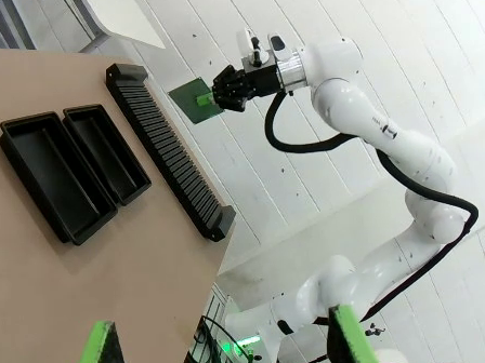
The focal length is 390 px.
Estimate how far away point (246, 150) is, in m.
2.008
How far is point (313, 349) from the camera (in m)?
2.243
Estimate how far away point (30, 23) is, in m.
2.108
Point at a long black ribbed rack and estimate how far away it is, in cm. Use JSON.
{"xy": [212, 219], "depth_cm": 92.3}
